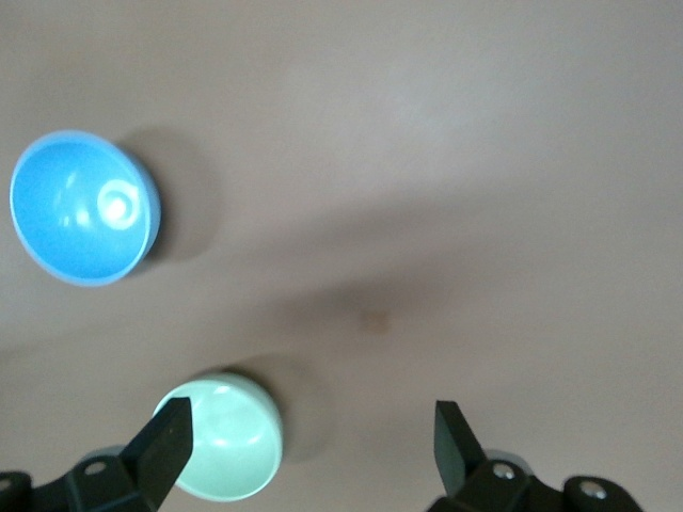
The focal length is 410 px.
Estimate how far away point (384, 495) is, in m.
0.462
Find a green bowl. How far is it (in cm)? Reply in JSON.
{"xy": [233, 463], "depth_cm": 43.4}
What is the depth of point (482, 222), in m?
0.385
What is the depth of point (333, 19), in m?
0.360
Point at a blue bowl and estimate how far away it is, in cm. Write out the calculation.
Position in the image: (83, 200)
Endpoints: (44, 268), (119, 148)
Apparent size = √((119 − 44)² + (268 − 148)²) = 142 px
Real size ≈ 13.2 cm
Distance from the camera = focal length × real size ÷ apparent size = 410 × 13.2 ÷ 142 = 38.1 cm
